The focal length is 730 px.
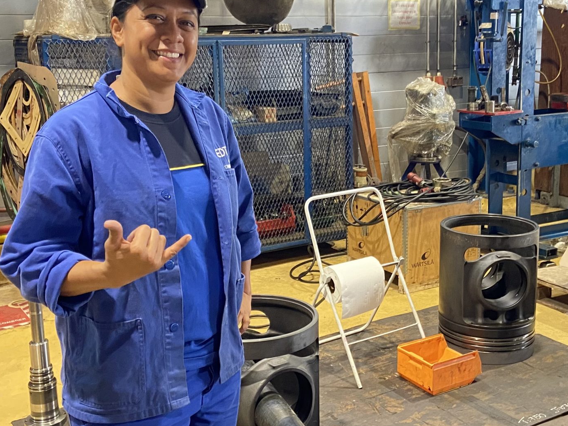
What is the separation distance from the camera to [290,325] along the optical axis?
2786 mm

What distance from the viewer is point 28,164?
1.59 meters

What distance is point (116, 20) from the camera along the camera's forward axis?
1626mm

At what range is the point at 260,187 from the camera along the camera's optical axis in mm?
5438

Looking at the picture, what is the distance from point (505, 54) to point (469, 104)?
0.48m

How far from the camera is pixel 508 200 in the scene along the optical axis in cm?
714

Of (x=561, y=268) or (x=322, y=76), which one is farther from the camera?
(x=322, y=76)

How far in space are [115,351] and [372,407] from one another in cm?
191

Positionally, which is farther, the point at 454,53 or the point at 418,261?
the point at 454,53

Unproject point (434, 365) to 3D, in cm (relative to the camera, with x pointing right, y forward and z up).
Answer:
(69, 336, -70)

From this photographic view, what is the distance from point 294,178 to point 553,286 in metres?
2.10

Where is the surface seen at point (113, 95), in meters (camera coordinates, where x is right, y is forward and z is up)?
(-0.37, 1.63, 0.26)

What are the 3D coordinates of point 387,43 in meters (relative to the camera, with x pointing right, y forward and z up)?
(0.95, 6.67, 1.56)

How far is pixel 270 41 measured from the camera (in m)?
5.18

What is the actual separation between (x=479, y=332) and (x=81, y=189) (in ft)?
8.71

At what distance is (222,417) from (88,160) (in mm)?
690

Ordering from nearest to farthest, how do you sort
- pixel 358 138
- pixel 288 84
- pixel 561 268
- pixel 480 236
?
pixel 480 236 < pixel 561 268 < pixel 288 84 < pixel 358 138

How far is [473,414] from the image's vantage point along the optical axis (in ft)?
10.4

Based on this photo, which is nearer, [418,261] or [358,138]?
[418,261]

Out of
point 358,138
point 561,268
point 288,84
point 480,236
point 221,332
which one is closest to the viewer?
point 221,332

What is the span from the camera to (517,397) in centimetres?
329

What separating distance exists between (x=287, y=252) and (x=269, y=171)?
0.74m

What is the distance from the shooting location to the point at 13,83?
4.26 meters
